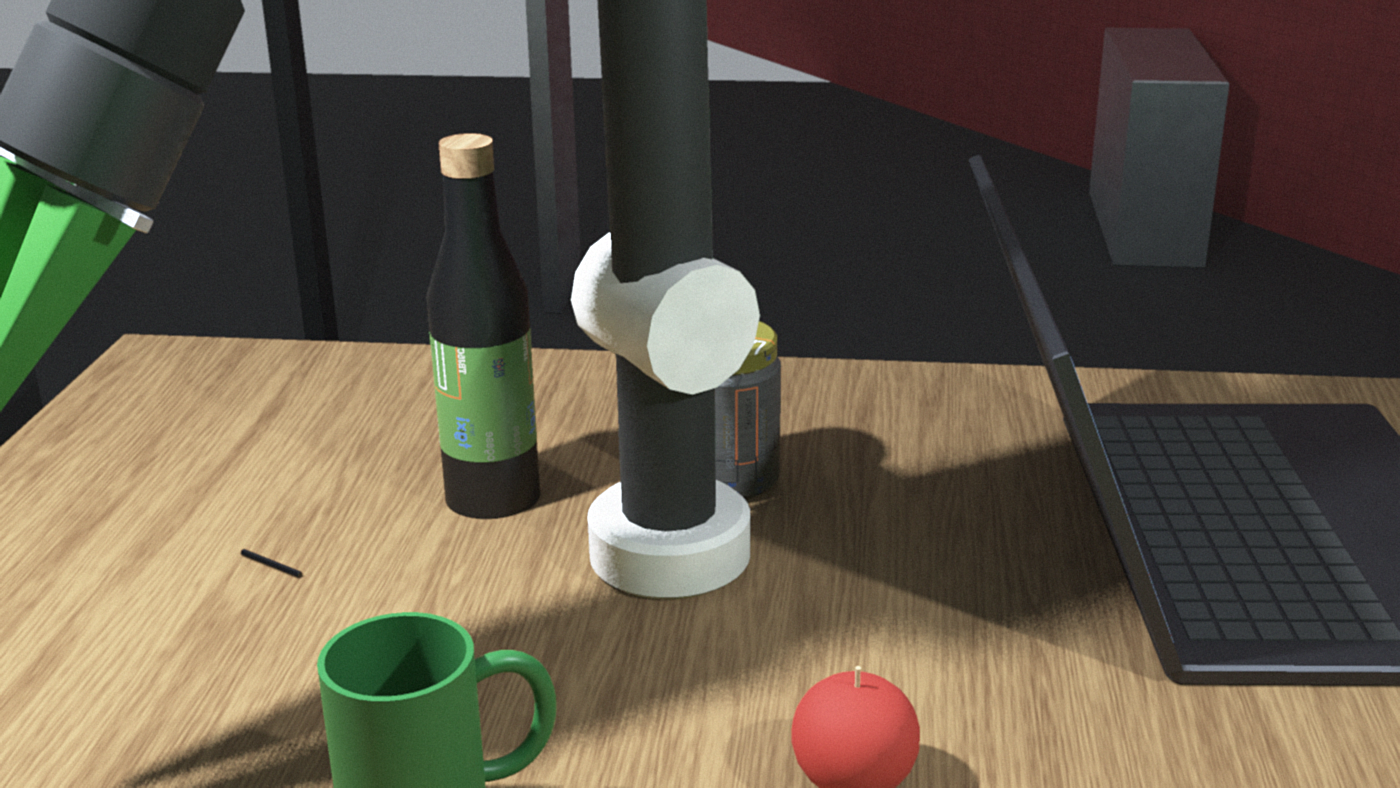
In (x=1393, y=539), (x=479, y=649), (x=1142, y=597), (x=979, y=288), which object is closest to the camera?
(x=1142, y=597)

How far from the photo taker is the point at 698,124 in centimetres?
81.1

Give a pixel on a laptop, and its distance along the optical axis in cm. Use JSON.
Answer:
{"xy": [1239, 519], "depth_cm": 95.1}

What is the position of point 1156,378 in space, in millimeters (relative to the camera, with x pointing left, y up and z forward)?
(-331, 11, 1161)

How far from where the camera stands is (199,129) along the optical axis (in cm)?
486.2

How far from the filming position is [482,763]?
71.3 centimetres

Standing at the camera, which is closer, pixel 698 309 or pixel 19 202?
pixel 19 202

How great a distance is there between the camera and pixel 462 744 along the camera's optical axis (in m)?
0.69

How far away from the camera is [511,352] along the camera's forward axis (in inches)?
37.34

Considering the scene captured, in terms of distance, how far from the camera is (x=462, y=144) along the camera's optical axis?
0.91 meters

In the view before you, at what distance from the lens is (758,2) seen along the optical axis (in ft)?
18.10

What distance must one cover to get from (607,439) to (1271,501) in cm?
42.5

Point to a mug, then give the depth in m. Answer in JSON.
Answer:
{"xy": [422, 721], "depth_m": 0.667}

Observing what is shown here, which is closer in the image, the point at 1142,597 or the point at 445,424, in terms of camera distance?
the point at 1142,597

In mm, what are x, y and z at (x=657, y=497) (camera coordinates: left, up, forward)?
(24, -58, 894)

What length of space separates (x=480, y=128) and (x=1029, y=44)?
1632 millimetres

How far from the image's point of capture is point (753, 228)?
13.112 feet

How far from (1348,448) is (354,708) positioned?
0.68m

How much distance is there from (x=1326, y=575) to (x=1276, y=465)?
131mm
